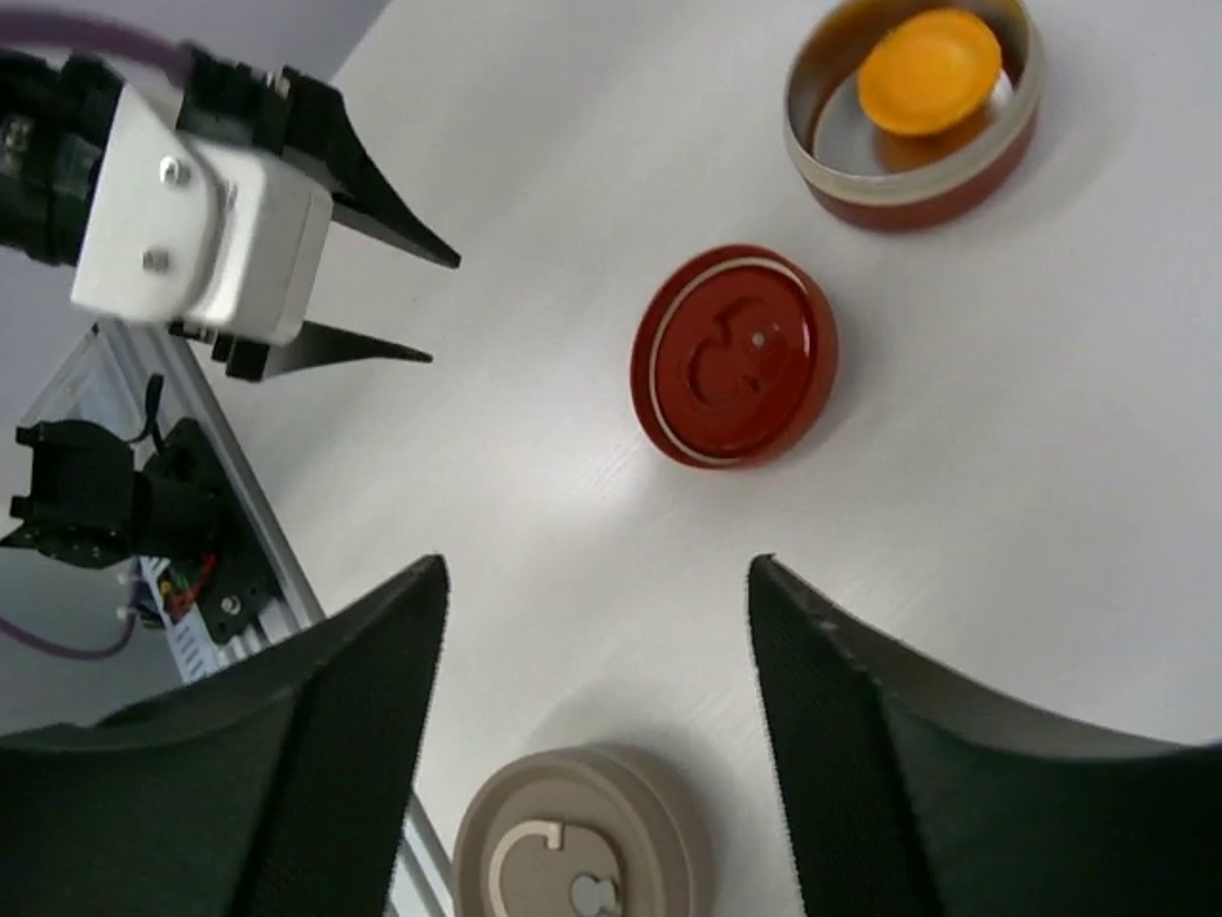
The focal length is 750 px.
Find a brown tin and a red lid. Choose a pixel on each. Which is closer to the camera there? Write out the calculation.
Brown tin: at (875, 180), depth ≈ 34.3 cm
Red lid: at (736, 339), depth ≈ 39.2 cm
Depths: 34.3 < 39.2
Closer: brown tin
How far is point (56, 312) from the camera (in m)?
0.716
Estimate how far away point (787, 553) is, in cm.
37.7
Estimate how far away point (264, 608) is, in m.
0.543
